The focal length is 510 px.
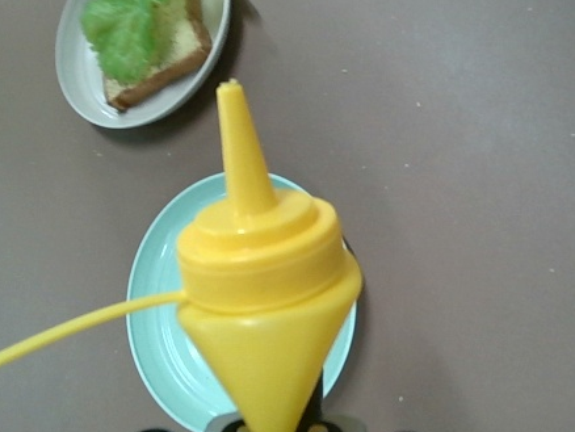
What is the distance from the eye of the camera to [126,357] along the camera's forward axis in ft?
1.482

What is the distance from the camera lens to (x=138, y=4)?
0.458m

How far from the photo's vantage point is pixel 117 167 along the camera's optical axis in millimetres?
492

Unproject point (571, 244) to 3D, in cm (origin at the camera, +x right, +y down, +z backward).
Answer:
(17.9, 1.8, -30.5)

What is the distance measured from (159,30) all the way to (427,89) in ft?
0.813

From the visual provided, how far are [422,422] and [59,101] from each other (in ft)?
1.519

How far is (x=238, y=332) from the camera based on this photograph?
0.359ft

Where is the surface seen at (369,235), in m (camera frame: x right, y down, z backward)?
(0.060, 0.014, -0.368)

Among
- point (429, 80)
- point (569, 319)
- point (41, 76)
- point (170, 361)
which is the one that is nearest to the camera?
point (569, 319)

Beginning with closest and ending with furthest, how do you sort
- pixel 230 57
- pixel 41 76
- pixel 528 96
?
pixel 528 96 < pixel 230 57 < pixel 41 76

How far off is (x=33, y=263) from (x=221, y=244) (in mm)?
476

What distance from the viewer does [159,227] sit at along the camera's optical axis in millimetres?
427

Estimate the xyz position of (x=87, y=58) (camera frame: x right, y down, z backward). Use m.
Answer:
(-0.195, -0.155, -0.513)

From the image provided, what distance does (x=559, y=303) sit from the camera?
0.994 feet

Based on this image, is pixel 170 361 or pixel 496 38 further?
pixel 170 361

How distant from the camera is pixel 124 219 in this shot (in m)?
0.478

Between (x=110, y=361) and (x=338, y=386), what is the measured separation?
214 millimetres

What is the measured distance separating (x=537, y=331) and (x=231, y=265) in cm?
26.8

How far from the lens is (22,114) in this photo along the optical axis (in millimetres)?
565

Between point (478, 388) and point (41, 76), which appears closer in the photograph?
point (478, 388)

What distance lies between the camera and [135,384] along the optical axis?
443mm

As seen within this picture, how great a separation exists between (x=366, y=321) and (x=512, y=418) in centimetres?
11.2

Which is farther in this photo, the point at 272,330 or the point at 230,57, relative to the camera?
the point at 230,57
